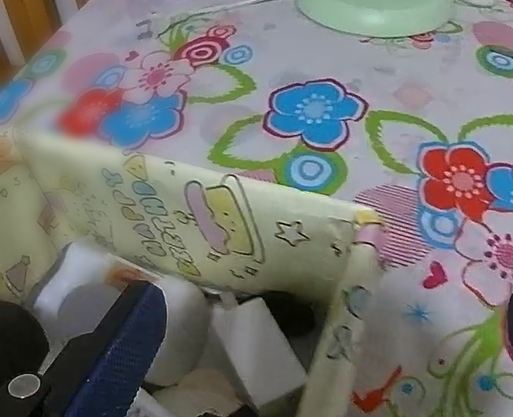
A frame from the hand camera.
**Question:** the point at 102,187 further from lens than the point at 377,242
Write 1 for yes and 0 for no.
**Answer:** 1

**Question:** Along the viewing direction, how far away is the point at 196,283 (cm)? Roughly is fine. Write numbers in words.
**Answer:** twenty-five centimetres

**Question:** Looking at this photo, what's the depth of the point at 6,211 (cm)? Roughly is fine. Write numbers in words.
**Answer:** twenty-three centimetres

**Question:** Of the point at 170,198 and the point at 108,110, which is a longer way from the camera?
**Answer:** the point at 108,110

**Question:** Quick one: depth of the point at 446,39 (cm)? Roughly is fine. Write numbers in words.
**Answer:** forty-one centimetres

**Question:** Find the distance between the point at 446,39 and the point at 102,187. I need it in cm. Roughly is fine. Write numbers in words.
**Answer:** thirty-five centimetres

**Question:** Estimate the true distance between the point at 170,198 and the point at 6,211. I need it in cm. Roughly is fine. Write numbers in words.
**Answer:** ten centimetres

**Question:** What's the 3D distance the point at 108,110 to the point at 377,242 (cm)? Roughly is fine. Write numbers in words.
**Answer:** twenty-nine centimetres

